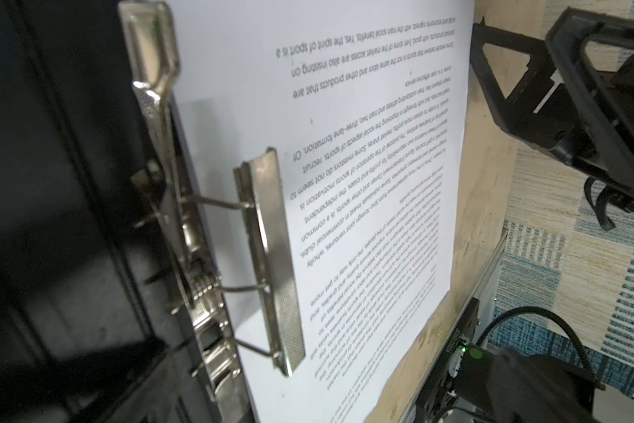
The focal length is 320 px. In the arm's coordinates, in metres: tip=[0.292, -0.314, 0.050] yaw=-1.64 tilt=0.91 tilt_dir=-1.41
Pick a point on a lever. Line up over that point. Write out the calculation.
Lever: pixel (153, 43)
Spot straight below the gripper: (255, 313)
Error right in the image ≈ -0.024 m
Error up in the image ≈ 0.083 m
Image right, in the arm's axes = (cos(yaw), sin(yaw)) = (cos(-1.64), sin(-1.64)) = (-0.069, -0.998)
Image up, in the arm's axes = (-sin(yaw), cos(yaw)) = (0.998, -0.069)
Move = error right × image right + error up × image up = -0.024 × (-0.069, -0.998) + 0.083 × (0.998, -0.069) = (0.084, 0.018) m
New position = tip + move = (0.292, -0.314) + (0.084, 0.018) = (0.376, -0.296) m
Length of the move = √(0.084² + 0.018²) = 0.086 m
Lined up to begin with (within 0.02 m)? 0.086 ≥ 0.02, so no
